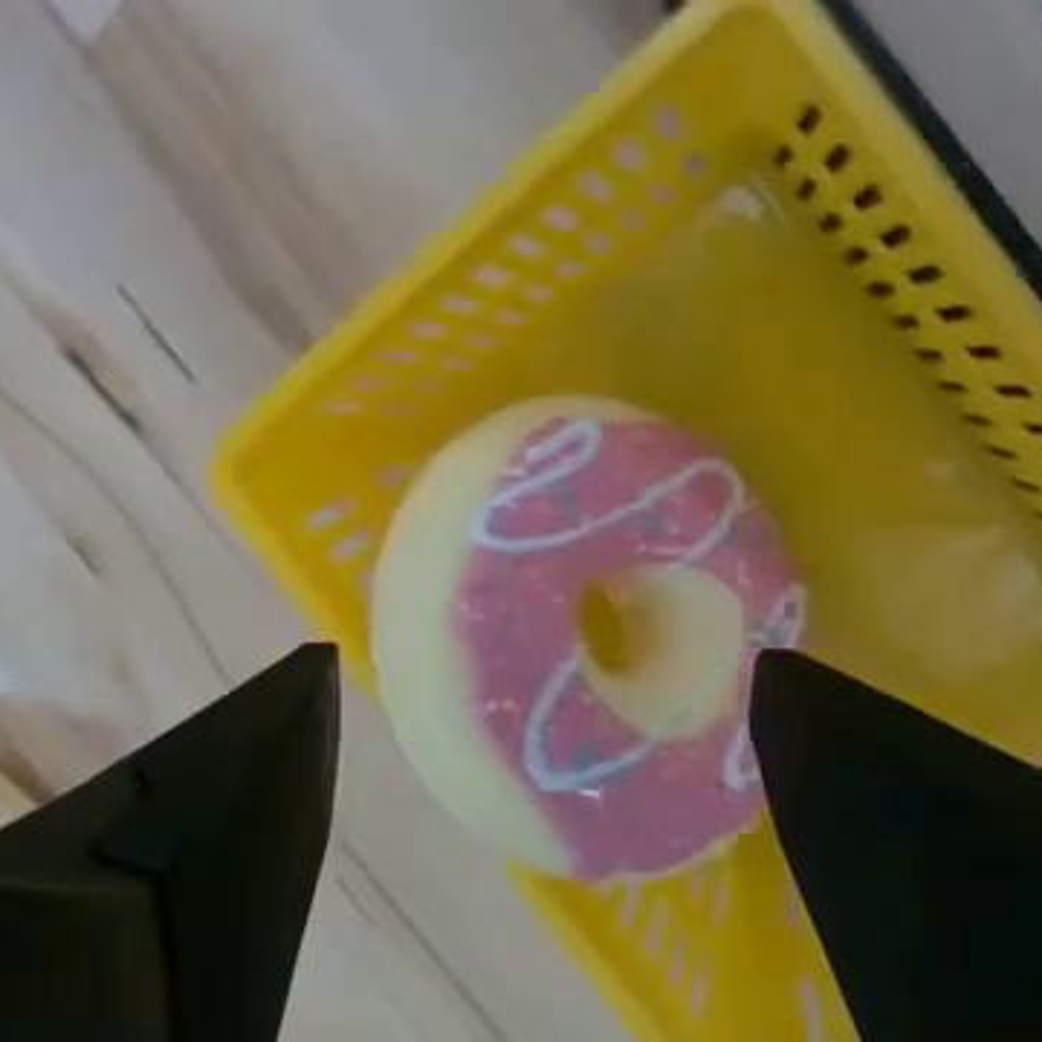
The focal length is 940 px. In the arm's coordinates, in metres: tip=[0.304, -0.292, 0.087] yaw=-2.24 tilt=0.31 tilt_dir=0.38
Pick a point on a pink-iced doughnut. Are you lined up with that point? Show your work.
Pink-iced doughnut: at (586, 594)
Spot straight below the gripper: (595, 601)
Error right in the picture ≈ -0.002 m
Error up in the picture ≈ 0.001 m
Picture right, in the arm's axes = (cos(yaw), sin(yaw)) = (cos(-2.24), sin(-2.24)) = (-0.620, -0.784)
Picture up, in the arm's axes = (-sin(yaw), cos(yaw)) = (0.784, -0.620)
Move = error right * picture right + error up * picture up = -0.002 * (-0.620, -0.784) + 0.001 * (0.784, -0.620) = (0.002, 0.001) m
New position = tip + move = (0.304, -0.292) + (0.002, 0.001) = (0.306, -0.291) m
Distance to move = sqrt(0.002^2 + 0.001^2) = 0.002 m
Lined up (within 0.02 m)? 0.002 < 0.02, so yes
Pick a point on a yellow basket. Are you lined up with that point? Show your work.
Yellow basket: at (727, 261)
Spot straight below the gripper: (595, 601)
Error right in the picture ≈ 0.016 m
Error up in the picture ≈ 0.054 m
Picture right, in the arm's axes = (cos(yaw), sin(yaw)) = (cos(-2.24), sin(-2.24)) = (-0.620, -0.784)
Picture up, in the arm's axes = (-sin(yaw), cos(yaw)) = (0.784, -0.620)
Move = error right * picture right + error up * picture up = 0.016 * (-0.620, -0.784) + 0.054 * (0.784, -0.620) = (0.032, -0.046) m
New position = tip + move = (0.304, -0.292) + (0.032, -0.046) = (0.336, -0.338) m
Distance to move = sqrt(0.032^2 + (-0.046)^2) = 0.056 m
Lined up (within 0.02 m)? 0.056 >= 0.02, so no
